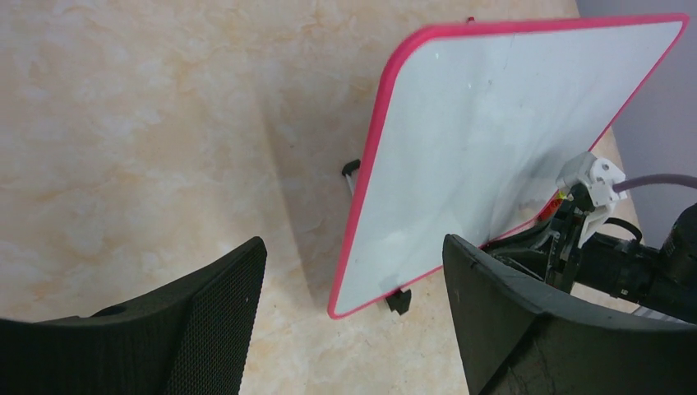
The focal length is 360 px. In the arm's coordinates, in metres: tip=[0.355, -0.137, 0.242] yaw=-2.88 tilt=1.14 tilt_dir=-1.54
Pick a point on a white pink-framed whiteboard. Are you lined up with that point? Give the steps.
White pink-framed whiteboard: at (504, 94)
Going straight down, the gripper lands at: (252, 261)
Offset right in the picture: about 0.106 m
Offset up in the picture: about 0.098 m
Picture right, in the arm's axes = (cos(yaw), sin(yaw)) = (cos(-2.88), sin(-2.88)) = (-0.966, -0.259)
Picture up, in the arm's axes = (-sin(yaw), cos(yaw)) = (0.259, -0.966)
Move = offset right * picture right + offset up * picture up = 0.106 * (-0.966, -0.259) + 0.098 * (0.259, -0.966) = (-0.077, -0.122) m
New position = tip + move = (0.355, -0.137) + (-0.077, -0.122) = (0.278, -0.259) m
Distance to move = sqrt((-0.077)^2 + (-0.122)^2) = 0.144 m
Lined up (within 0.02 m)? 0.144 >= 0.02, so no
